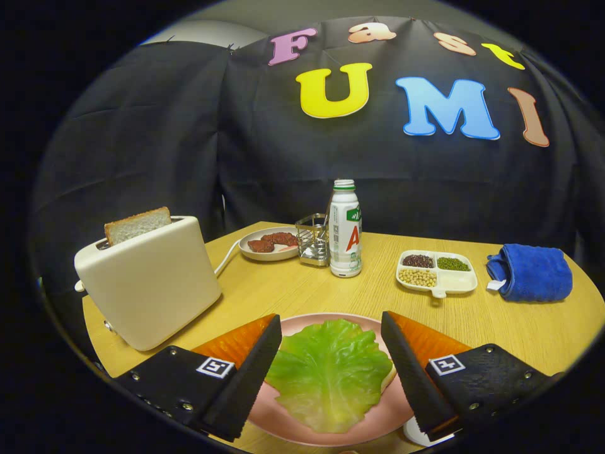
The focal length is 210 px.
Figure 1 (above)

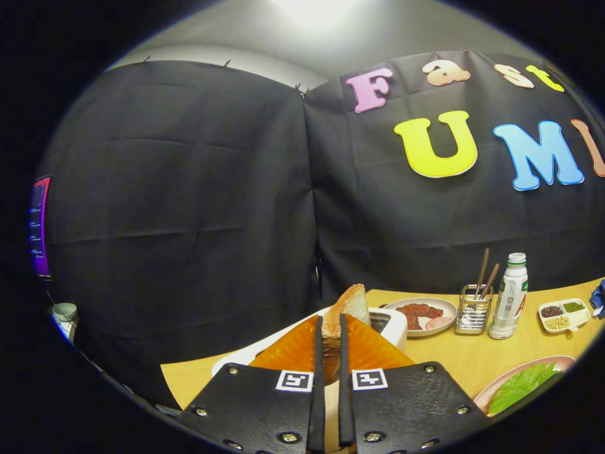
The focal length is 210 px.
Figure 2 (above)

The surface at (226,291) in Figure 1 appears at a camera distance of 35.5cm.
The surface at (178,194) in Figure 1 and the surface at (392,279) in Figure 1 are 88.7cm apart.
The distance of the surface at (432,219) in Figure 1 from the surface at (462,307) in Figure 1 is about 44.0cm.
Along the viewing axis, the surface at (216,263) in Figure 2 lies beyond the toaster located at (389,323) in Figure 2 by 48.7cm.
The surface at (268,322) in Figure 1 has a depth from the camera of 12.6cm.
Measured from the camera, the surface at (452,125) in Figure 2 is 54.4cm away.
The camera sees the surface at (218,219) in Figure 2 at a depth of 68.9cm.
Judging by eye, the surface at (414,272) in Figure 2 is 65.8cm from the camera.
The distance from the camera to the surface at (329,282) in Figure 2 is 96.1cm.
